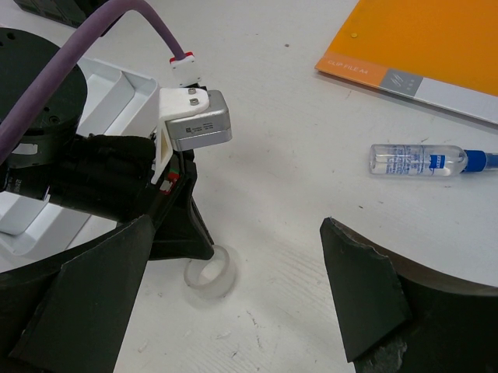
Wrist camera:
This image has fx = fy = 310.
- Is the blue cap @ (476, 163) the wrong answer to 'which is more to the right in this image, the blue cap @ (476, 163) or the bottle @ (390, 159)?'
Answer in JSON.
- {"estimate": "no"}
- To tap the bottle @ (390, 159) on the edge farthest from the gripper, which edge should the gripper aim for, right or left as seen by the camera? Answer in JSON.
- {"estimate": "right"}
